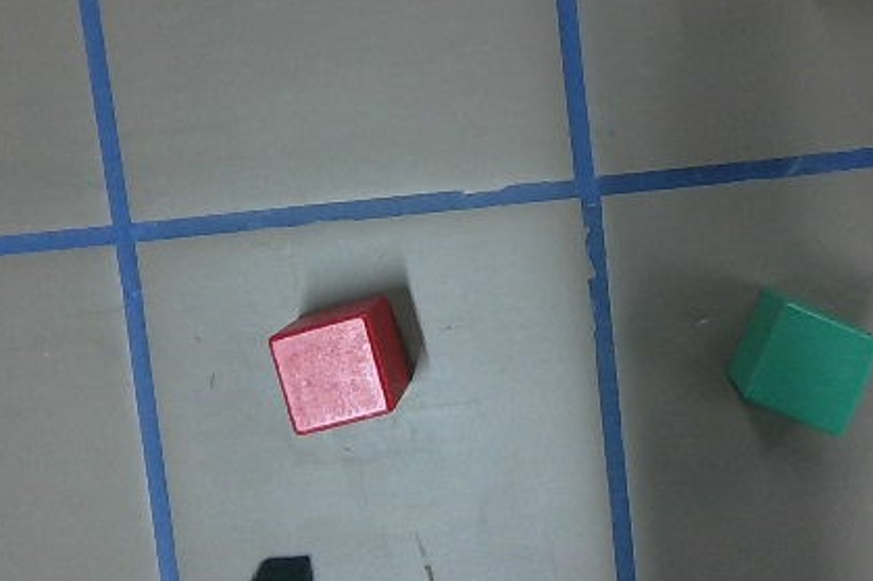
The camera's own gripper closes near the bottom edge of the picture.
How far away from the fingertips is the red block?

About 30.5 centimeters

